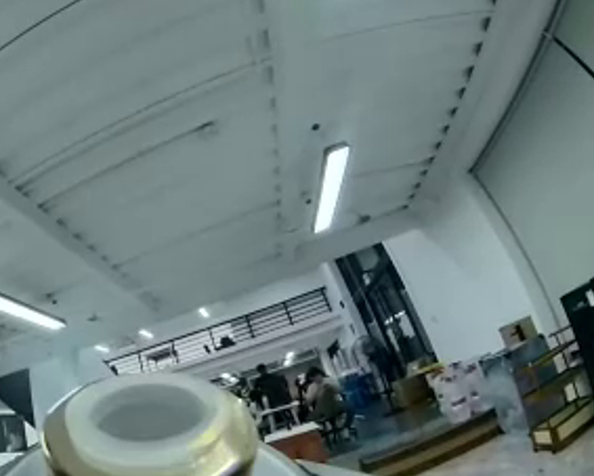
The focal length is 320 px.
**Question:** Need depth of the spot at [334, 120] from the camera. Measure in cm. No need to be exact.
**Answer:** 272 cm.

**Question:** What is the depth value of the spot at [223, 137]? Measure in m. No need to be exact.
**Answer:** 2.31 m.

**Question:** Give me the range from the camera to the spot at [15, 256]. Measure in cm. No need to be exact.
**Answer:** 208 cm.

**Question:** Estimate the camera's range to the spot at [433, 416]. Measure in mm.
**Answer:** 4003 mm.

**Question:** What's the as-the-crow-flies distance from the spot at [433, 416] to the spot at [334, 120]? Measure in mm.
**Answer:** 3726 mm.

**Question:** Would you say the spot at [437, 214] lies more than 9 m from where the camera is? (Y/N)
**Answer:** N.

